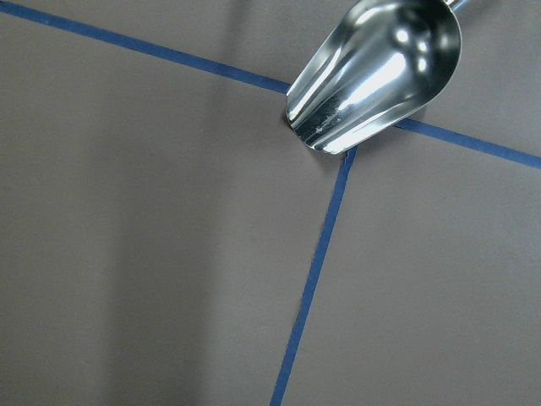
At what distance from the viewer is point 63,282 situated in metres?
0.356

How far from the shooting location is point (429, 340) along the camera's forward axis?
14.38 inches

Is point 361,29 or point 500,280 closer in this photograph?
point 361,29

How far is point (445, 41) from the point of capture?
0.309 metres

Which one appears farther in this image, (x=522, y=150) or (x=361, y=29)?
(x=522, y=150)

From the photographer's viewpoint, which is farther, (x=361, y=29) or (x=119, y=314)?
(x=119, y=314)

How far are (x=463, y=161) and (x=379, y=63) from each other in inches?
4.72

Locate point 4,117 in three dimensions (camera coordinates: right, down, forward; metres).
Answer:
(-0.236, -0.074, 0.344)

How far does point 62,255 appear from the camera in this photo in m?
0.354

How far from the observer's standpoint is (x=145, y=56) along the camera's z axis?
0.342 meters

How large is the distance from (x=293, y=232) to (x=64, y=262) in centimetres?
21.0

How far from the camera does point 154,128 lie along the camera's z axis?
347 mm

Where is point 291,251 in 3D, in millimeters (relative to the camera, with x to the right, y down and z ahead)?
(18, 46, 357)

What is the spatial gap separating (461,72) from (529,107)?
7.1cm

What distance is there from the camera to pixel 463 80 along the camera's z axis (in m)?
0.348

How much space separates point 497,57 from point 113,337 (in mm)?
429

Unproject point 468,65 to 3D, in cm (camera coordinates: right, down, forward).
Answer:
(17.5, -12.1, 34.7)

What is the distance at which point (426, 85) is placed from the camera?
1.031 feet

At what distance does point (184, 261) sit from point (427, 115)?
0.838 ft

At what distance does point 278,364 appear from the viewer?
14.37 inches

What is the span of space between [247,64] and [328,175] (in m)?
0.121
